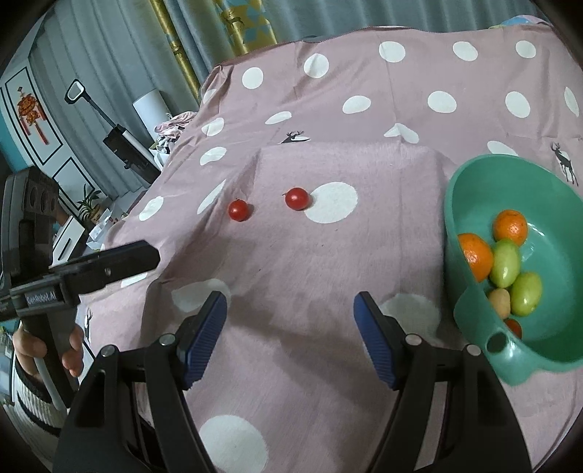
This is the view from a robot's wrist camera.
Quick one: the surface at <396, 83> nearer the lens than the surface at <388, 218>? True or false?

false

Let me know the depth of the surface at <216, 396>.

149 mm

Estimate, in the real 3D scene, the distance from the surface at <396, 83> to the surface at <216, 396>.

623 mm

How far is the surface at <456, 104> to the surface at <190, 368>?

570 mm

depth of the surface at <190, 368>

64 mm

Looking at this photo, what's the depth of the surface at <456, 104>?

318 mm

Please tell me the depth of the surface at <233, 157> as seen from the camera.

431 mm

